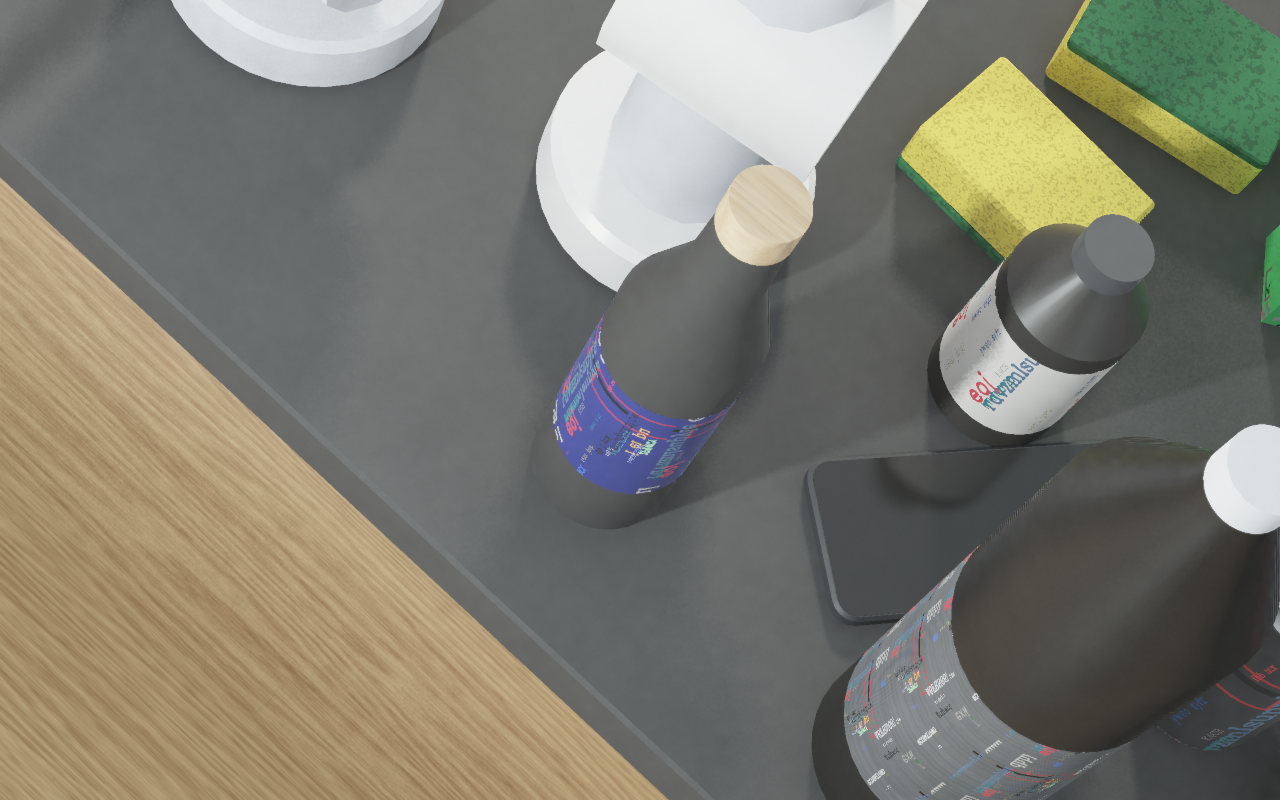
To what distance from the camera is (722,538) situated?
1.103m

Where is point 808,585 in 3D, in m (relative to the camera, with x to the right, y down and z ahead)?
(0.070, 0.077, 1.105)

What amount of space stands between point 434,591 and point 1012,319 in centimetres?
71.3

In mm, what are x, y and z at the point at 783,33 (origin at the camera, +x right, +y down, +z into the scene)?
(54, -137, 993)

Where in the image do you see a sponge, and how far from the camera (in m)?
(1014, 164), 1.179 m

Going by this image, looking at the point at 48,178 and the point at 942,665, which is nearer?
the point at 942,665

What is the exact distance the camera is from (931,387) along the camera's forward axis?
115.7 cm

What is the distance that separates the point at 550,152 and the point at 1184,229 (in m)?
0.311

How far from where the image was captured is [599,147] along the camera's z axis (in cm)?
112.2

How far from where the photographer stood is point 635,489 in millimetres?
1051

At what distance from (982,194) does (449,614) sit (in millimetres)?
648

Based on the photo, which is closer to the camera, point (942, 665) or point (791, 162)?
point (942, 665)

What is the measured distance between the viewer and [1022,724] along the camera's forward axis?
923 millimetres

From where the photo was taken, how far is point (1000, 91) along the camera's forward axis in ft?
3.913

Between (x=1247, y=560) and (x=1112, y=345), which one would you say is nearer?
(x=1247, y=560)

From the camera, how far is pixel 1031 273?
107.5cm

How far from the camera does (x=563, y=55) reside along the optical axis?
117.8 centimetres

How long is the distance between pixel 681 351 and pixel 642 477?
0.099 metres
